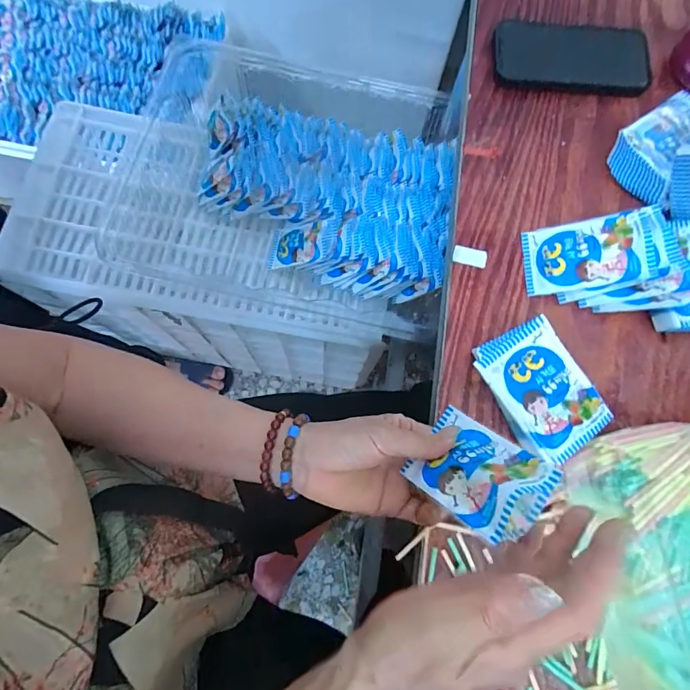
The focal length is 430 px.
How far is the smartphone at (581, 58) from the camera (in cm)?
46.3
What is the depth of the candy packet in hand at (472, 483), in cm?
28.9
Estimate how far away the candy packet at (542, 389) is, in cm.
36.4
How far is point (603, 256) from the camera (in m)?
0.39
